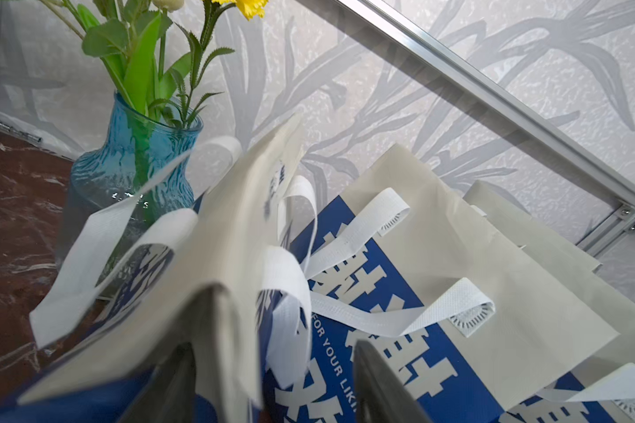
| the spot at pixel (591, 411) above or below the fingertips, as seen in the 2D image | below |
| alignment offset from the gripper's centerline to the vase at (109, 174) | left: 16 cm / down: 3 cm |
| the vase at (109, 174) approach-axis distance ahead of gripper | 20 cm |
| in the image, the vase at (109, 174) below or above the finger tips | above |
